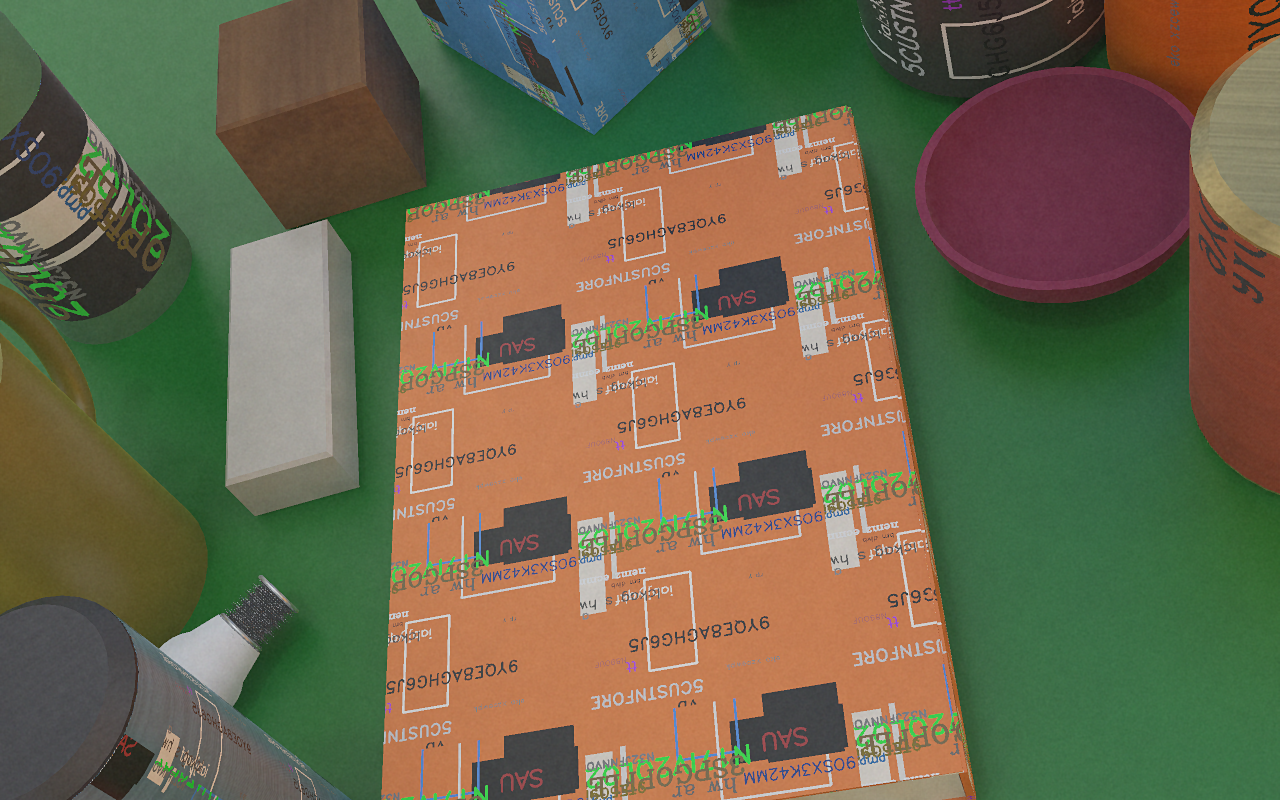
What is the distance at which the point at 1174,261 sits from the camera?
47.2 centimetres

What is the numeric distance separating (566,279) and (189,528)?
145 millimetres

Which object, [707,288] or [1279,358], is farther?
[707,288]

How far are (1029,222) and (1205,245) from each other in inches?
4.90

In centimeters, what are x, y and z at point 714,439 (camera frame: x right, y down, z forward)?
(2.1, 1.1, 45.4)

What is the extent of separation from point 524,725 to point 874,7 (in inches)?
10.02

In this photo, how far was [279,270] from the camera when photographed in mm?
543

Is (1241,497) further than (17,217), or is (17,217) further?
(17,217)

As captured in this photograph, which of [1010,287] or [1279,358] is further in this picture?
[1010,287]

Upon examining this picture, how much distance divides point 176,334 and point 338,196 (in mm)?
77

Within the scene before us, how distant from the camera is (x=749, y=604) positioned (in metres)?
0.42

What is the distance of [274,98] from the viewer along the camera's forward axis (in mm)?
541

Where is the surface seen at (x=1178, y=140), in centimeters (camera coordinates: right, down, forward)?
(16.0, -7.7, 47.1)

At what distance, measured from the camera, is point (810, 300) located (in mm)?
471

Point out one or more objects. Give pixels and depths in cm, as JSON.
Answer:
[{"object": "block", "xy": [291, 370], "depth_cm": 51.7}, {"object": "book", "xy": [663, 491], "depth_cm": 45.0}]

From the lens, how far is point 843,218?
1.589 feet

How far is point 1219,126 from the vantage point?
358 millimetres

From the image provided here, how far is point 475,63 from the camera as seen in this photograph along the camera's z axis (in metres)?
0.61
